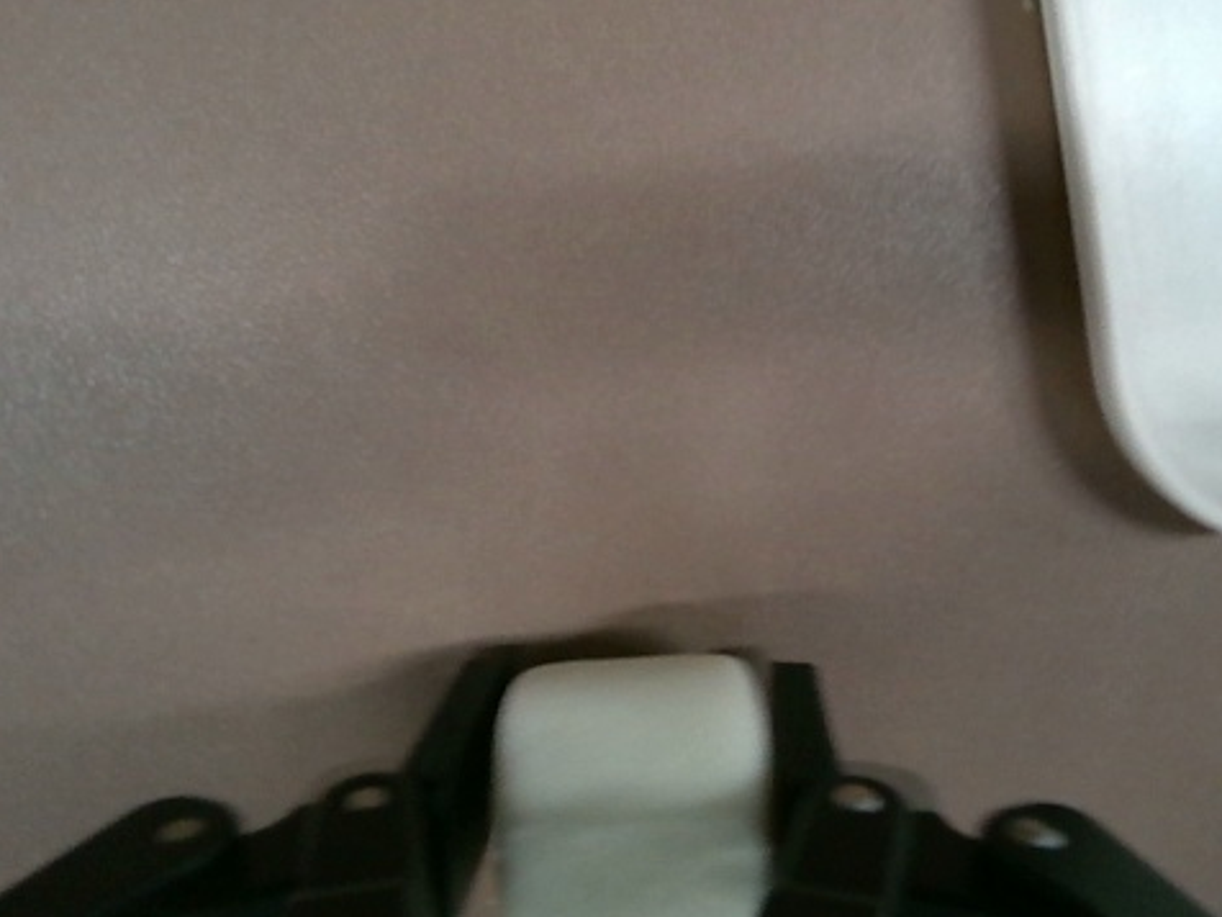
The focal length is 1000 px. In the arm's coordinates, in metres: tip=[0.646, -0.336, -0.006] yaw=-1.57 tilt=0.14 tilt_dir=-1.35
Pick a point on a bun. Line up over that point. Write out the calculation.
Bun: at (632, 766)
Spot straight below the gripper: (636, 754)
Offset right in the image ≈ -0.004 m
Offset up in the image ≈ 0.016 m
Image right, in the arm's axes = (cos(yaw), sin(yaw)) = (cos(-1.57), sin(-1.57)) = (0.001, -1.000)
Image up, in the arm's axes = (-sin(yaw), cos(yaw)) = (1.000, 0.001)
Move = offset right · image right + offset up · image up = -0.004 · (0.001, -1.000) + 0.016 · (1.000, 0.001) = (0.016, 0.004) m
Target = tip + move = (0.646, -0.336) + (0.016, 0.004) = (0.662, -0.332) m
Distance to move = √(0.016² + 0.004²) = 0.016 m
Lined up to begin with (within 0.02 m)? 0.016 < 0.02, so yes
